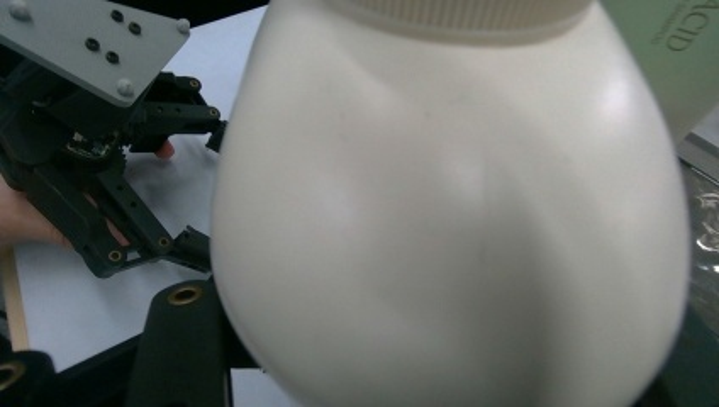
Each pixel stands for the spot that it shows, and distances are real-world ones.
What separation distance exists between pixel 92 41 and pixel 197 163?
0.459 ft

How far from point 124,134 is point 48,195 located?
0.045 m

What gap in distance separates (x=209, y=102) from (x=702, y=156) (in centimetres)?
39.1

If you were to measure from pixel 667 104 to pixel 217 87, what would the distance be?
31.5cm

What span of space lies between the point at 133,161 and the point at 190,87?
87mm

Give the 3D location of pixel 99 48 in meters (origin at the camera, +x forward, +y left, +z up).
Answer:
(0.141, 0.100, 0.060)

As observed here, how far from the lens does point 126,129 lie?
0.186m

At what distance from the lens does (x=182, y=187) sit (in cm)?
26.1

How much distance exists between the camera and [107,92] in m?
0.139

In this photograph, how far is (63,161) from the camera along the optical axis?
0.167 metres

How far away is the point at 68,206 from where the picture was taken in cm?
16.0

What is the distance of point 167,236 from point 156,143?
0.087m

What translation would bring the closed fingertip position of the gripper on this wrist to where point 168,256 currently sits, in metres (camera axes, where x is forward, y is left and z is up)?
(0.076, 0.107, -0.021)

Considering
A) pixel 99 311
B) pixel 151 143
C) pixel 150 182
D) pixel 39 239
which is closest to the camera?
pixel 39 239

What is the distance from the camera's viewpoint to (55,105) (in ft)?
0.497

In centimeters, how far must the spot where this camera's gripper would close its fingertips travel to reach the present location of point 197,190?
19.2

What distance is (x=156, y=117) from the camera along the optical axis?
206 mm

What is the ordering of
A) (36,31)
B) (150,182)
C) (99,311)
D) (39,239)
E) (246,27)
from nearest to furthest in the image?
(36,31) → (39,239) → (99,311) → (150,182) → (246,27)

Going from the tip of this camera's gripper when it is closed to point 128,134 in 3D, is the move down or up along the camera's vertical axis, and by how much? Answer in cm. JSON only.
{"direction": "up", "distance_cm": 4.2}

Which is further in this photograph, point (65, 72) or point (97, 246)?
point (97, 246)

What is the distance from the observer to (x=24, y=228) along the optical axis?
0.594ft

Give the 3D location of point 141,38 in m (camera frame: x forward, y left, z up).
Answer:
(0.154, 0.092, 0.070)

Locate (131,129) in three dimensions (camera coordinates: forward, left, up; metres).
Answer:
(0.192, 0.119, 0.038)

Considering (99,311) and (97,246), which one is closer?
(97,246)

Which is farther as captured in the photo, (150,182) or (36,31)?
(150,182)

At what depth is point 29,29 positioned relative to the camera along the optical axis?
0.126 meters
